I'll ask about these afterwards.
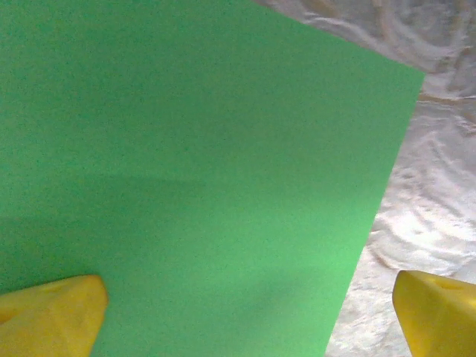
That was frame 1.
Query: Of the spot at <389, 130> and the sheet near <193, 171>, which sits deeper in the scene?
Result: spot at <389, 130>
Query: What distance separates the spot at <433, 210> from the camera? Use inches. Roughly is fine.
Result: 6
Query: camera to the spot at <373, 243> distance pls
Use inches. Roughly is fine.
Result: 5
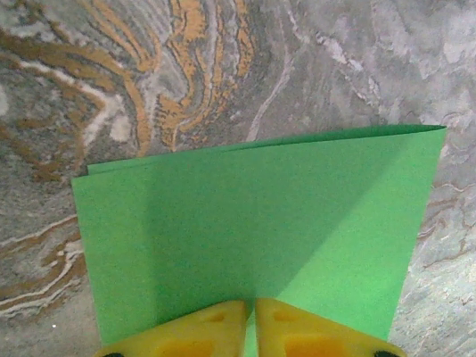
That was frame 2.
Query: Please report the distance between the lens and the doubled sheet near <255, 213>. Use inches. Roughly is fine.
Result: 3
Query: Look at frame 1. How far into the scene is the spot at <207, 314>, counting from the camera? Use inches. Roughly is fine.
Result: 4
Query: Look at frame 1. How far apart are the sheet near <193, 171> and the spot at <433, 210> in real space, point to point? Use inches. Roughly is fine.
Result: 5
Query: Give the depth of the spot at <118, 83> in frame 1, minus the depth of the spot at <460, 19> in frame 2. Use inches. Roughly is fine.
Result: -1
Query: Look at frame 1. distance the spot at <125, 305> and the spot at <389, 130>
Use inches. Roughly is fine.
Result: 5
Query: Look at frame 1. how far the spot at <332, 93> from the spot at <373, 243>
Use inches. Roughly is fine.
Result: 3
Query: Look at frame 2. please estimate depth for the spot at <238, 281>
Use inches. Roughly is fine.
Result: 3
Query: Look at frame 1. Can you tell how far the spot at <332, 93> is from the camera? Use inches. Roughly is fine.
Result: 4
